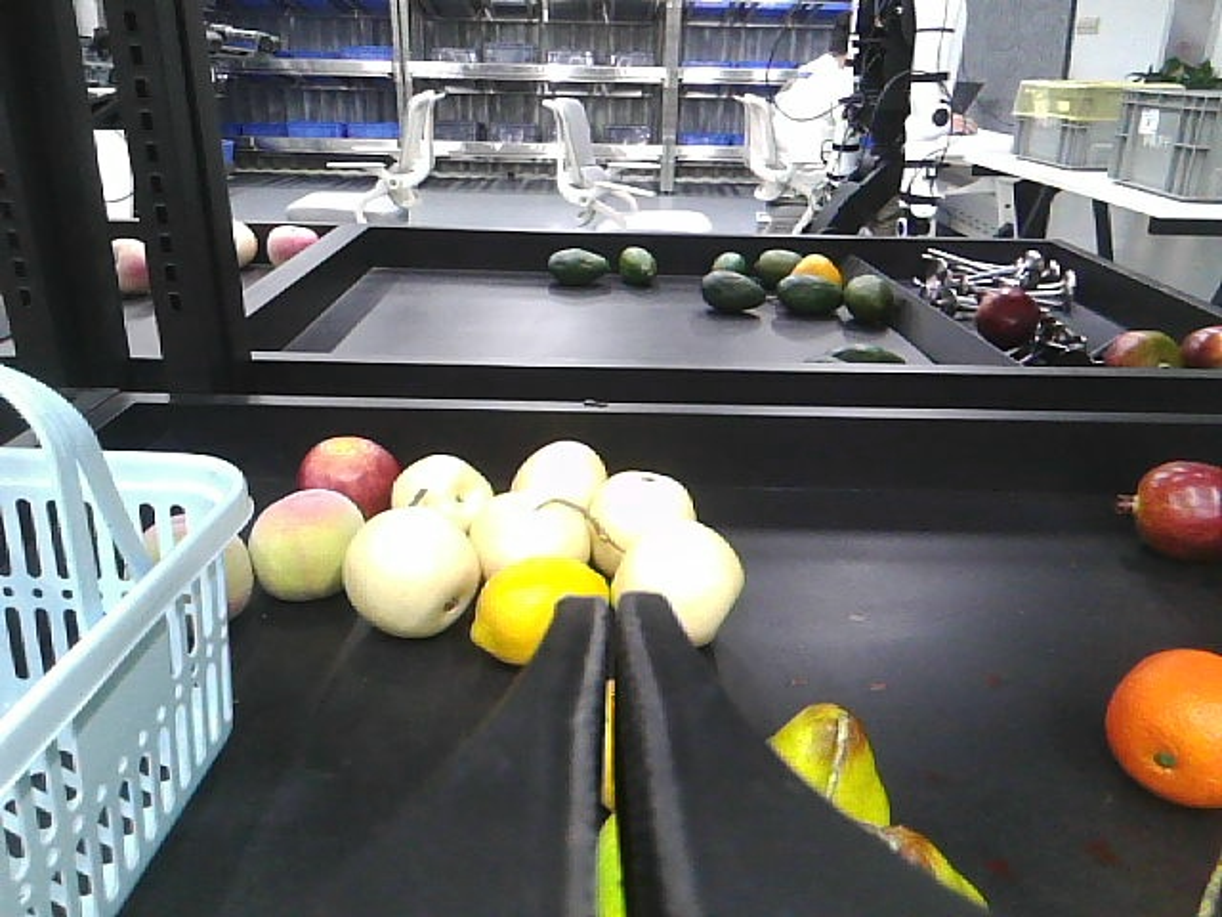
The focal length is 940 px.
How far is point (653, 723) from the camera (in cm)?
8.6
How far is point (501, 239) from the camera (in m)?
1.556
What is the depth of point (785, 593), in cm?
67.1
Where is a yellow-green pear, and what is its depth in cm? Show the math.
Pixel: (821, 744)
Opposite edges: (797, 716), (889, 808)
Size in pixels = √((889 - 797)² + (808 - 716)²) = 130 px
Real size ≈ 5.8 cm
Distance from the camera = focal length × real size / size in pixels = 940 × 5.8 / 130 = 41.9 cm
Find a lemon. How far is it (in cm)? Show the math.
Pixel: (516, 610)
Opposite edges: (478, 644), (580, 562)
Size in pixels = √((580 - 478)² + (644 - 562)²) = 131 px
Real size ≈ 8.0 cm
Distance from the camera = focal length × real size / size in pixels = 940 × 8.0 / 131 = 57.4 cm
